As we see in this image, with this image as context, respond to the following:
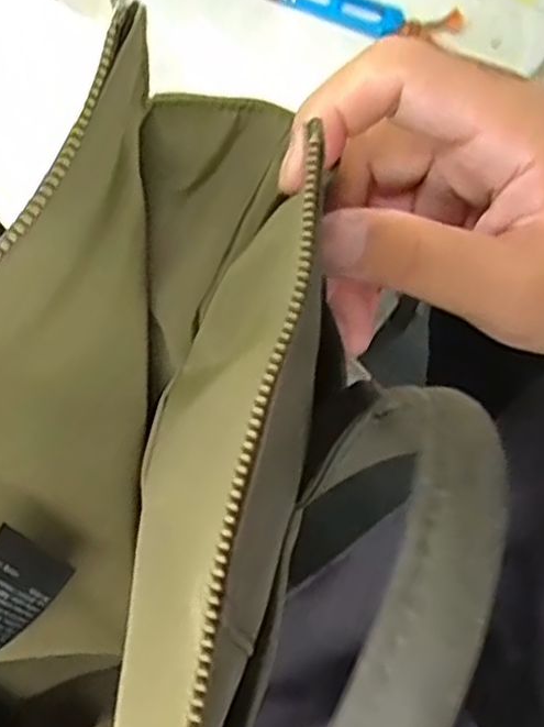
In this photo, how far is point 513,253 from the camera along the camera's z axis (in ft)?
0.77

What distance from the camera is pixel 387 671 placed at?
0.334 feet

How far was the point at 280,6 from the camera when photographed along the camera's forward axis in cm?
45.3

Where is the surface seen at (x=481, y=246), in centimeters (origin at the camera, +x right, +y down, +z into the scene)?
(6.0, -3.3, 23.3)

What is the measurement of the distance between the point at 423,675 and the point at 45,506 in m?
0.18

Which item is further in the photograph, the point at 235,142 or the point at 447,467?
the point at 235,142

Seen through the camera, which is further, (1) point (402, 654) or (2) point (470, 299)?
(2) point (470, 299)

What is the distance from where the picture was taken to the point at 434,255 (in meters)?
0.23

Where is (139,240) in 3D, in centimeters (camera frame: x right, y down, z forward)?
(-4.1, -3.8, 24.0)

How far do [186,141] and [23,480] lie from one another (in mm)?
116

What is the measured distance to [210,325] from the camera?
0.24 m

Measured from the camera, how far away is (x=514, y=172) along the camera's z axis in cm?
23.6

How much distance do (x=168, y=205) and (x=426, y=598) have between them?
17.3cm

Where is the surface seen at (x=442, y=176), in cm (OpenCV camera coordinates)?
(5.3, -5.8, 25.5)

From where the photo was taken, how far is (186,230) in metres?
0.26

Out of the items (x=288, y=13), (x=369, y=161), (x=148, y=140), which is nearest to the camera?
(x=148, y=140)

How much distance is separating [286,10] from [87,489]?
1.031ft

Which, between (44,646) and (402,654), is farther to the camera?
(44,646)

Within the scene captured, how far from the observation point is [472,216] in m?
0.27

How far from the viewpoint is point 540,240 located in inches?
9.32

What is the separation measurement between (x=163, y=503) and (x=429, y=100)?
0.13m

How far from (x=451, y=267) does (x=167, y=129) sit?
90 millimetres

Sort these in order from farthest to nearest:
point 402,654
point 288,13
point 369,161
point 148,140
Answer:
point 288,13 > point 369,161 > point 148,140 > point 402,654
